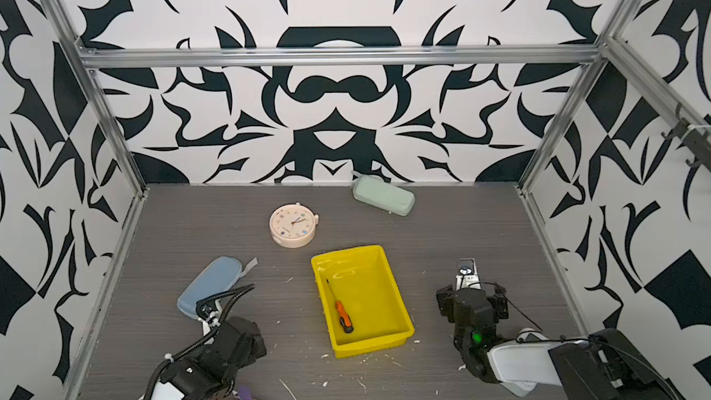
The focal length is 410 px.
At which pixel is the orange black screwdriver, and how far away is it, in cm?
(347, 324), 92.4 cm
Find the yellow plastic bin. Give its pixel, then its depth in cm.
(363, 280), 100.4 cm
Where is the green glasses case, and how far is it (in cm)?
(401, 201), 116.4 cm
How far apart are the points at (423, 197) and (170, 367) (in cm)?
87.8
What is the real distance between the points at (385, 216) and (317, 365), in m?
0.47
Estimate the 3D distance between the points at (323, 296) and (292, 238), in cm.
22.1
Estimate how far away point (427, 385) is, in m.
0.86
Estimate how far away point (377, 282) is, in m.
1.01
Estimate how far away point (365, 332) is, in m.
0.93
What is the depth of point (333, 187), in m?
1.24
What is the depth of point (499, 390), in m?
0.85
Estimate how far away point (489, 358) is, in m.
0.68
